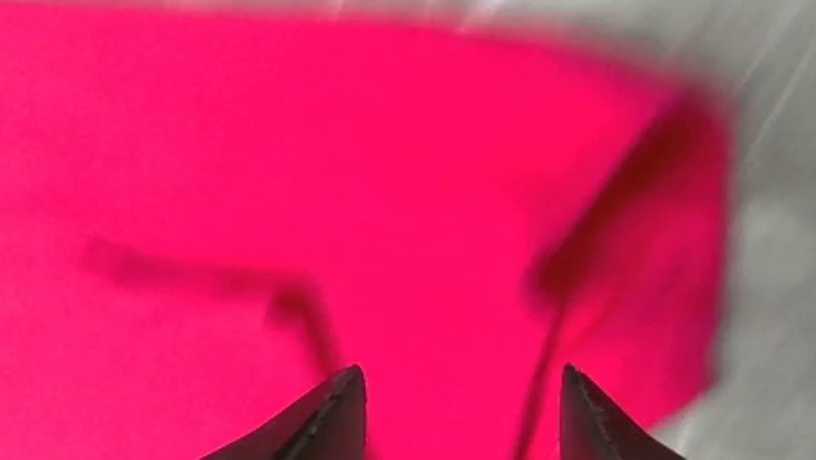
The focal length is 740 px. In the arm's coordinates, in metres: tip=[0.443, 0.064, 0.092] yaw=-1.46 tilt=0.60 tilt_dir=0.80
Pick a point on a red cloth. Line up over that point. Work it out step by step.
Red cloth: pixel (460, 213)
Going straight down, the gripper lands at: (573, 262)
Error right in the image ≈ -0.035 m
Error up in the image ≈ 0.010 m
Image right, in the arm's axes = (cos(yaw), sin(yaw)) = (cos(-1.46), sin(-1.46)) = (0.111, -0.994)
Image up, in the arm's axes = (-sin(yaw), cos(yaw)) = (0.994, 0.111)
Move = error right × image right + error up × image up = -0.035 × (0.111, -0.994) + 0.010 × (0.994, 0.111) = (0.006, 0.036) m
New position = tip + move = (0.443, 0.064) + (0.006, 0.036) = (0.449, 0.100) m
Length of the move = √(0.006² + 0.036²) = 0.036 m
Lined up before moving (within 0.02 m)? 0.036 ≥ 0.02, so no
